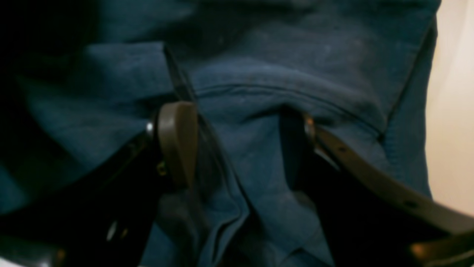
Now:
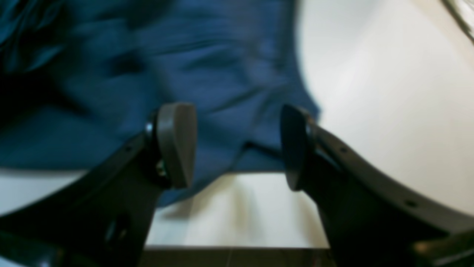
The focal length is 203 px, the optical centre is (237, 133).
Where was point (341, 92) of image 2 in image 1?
[450, 101]
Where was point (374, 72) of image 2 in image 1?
out of view
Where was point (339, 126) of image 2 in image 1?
[446, 154]
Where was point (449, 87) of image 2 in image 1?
out of view
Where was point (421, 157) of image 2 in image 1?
out of view
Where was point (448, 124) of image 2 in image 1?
out of view
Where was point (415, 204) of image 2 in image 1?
on the gripper
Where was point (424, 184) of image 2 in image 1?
out of view
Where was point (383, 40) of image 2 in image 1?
out of view
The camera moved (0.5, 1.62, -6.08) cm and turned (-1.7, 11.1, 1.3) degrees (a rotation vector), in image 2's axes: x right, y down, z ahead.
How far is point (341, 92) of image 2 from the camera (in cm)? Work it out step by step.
Same point in image 1: (450, 101)
Lens distortion: small
With the camera's turn undone = (450, 101) rotated by (1.7, -11.1, -1.3) degrees = (381, 97)
Shift in x = 381 - 341 = 40 px
Pixels from centre = 381 - 237 = 144 px
Depth = (focal length * move right - pixels from centre * move ahead) / shift = (203 * 0.5 - 144 * (-6.08)) / 40 = (101.5 - (-875.52)) / 40 = 977.02 / 40 = 24.4 cm
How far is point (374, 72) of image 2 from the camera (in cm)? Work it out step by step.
Same point in image 1: out of view, so can't triangulate
Estimated depth ~ 25.5 cm
